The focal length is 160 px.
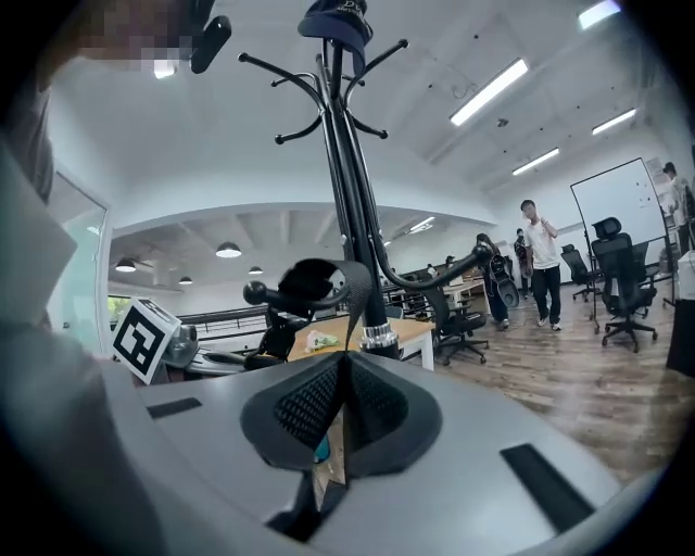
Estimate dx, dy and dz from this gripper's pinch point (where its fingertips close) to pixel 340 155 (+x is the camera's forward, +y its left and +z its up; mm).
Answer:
(98, 5, 222)

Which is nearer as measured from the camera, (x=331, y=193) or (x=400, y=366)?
(x=400, y=366)

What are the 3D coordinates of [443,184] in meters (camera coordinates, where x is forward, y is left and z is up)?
(3.032, -2.074, 1.967)

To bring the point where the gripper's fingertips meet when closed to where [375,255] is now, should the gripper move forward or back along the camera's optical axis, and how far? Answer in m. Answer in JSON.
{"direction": "forward", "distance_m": 0.086}

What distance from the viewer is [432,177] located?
2934 mm

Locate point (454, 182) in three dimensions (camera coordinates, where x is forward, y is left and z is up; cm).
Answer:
(318.9, -249.7, 215.2)

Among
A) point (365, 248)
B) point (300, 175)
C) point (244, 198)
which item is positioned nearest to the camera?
point (365, 248)

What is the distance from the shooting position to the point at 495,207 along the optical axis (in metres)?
3.844

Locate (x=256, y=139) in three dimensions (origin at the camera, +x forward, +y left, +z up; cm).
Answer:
(175.4, 130.0, 190.7)

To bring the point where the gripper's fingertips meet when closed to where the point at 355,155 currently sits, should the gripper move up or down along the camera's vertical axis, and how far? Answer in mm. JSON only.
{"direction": "up", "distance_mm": 221}

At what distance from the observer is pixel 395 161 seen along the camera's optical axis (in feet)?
8.636

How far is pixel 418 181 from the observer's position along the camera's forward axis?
2.742m

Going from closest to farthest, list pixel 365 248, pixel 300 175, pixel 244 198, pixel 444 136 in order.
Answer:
pixel 365 248
pixel 244 198
pixel 300 175
pixel 444 136

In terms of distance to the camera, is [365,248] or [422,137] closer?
[365,248]

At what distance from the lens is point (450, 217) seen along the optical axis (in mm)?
3038

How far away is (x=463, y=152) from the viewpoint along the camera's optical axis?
8.427 feet

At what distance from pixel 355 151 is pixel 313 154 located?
97.55 inches

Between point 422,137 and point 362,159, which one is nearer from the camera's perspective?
point 362,159

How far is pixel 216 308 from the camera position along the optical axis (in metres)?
4.663

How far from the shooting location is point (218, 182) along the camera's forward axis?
60.44 inches

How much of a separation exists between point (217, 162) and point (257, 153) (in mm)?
551

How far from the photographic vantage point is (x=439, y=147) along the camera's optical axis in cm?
256.0

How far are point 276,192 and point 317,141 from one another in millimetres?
1180

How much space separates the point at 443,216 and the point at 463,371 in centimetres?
279.0

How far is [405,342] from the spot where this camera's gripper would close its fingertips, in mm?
843

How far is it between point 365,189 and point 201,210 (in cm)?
217.2

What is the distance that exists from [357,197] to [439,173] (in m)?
4.088
